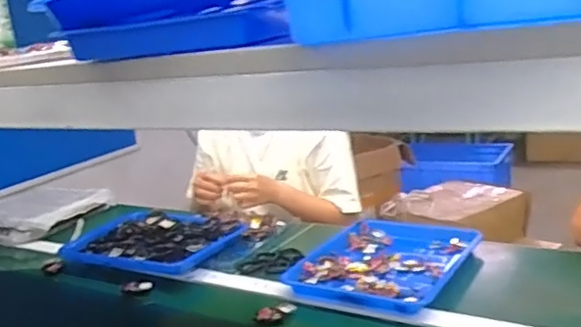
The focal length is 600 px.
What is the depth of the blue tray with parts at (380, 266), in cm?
104.7
